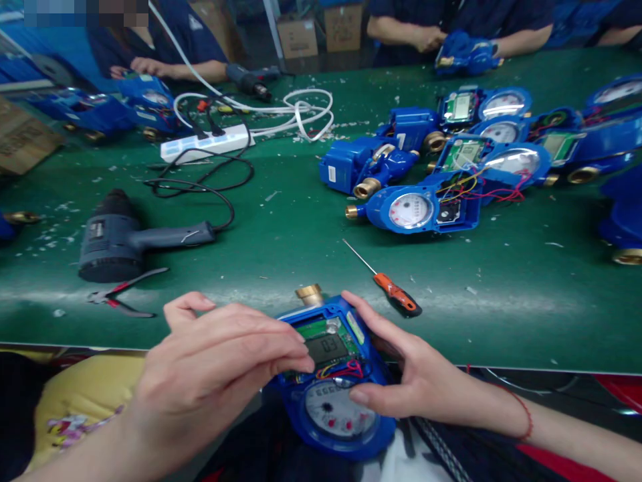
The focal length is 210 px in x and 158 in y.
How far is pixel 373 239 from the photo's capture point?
0.359 m

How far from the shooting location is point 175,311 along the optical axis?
14.3 cm

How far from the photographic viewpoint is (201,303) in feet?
0.482

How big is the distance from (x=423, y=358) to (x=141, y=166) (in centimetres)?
78.2

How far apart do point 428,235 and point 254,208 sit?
33.2 cm

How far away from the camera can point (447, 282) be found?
0.986ft

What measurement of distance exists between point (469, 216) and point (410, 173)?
0.668 feet

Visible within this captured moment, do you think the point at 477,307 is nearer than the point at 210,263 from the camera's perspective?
Yes

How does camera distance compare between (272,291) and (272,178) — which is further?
(272,178)

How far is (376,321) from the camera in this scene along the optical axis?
183mm

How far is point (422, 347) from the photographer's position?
16.9 cm

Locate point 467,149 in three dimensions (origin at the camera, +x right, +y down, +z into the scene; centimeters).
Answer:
(22.5, -18.5, 32.5)

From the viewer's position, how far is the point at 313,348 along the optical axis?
16.5 centimetres

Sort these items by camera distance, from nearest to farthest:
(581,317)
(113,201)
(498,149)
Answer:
(581,317)
(498,149)
(113,201)

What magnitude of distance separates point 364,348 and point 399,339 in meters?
0.032

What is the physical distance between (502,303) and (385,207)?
231mm

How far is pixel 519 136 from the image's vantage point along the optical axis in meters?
0.358

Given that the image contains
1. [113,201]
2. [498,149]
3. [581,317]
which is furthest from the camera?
[113,201]

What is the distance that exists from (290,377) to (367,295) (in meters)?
0.171

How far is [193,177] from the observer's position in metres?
0.512

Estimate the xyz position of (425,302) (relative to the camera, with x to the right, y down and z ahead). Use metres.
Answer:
(0.143, 0.113, 0.288)

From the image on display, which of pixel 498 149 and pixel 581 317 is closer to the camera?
pixel 581 317

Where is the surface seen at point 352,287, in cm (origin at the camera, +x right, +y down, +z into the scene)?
(4.7, 9.1, 31.3)
